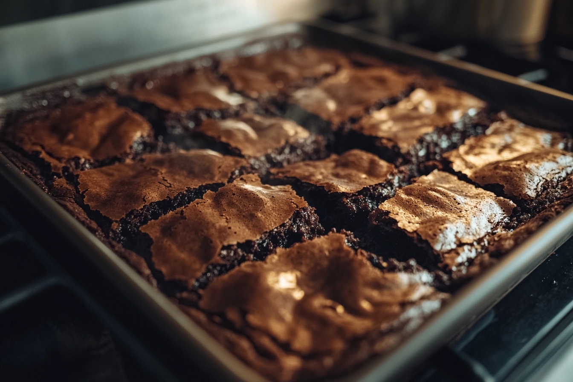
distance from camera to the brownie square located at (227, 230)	10 in
